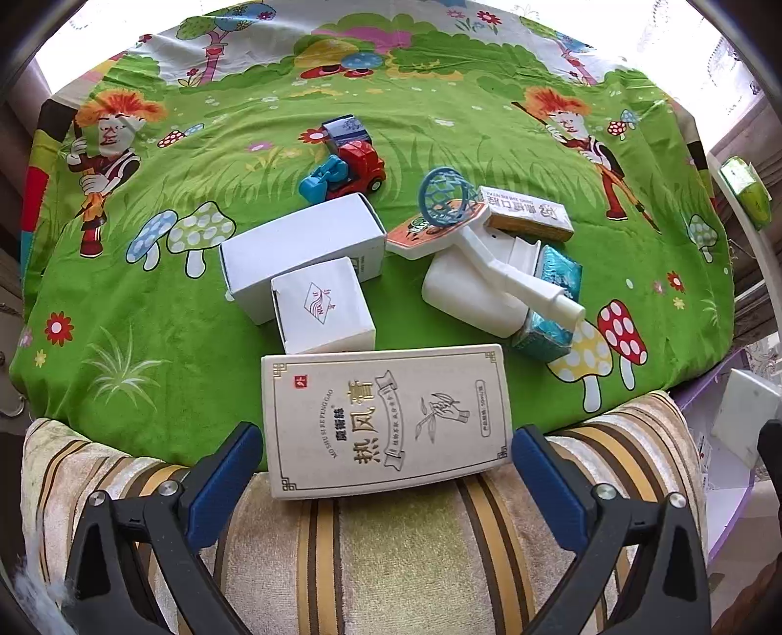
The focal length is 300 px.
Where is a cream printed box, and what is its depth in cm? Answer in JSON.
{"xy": [367, 422], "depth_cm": 10.5}
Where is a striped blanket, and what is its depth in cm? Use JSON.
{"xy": [465, 556], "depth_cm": 8.7}
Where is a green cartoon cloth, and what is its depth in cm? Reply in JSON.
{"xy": [188, 139], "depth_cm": 22.7}
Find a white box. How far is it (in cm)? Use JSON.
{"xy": [337, 228], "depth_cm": 14.6}
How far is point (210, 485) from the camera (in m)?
0.070
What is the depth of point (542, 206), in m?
0.197
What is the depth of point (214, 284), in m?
0.175
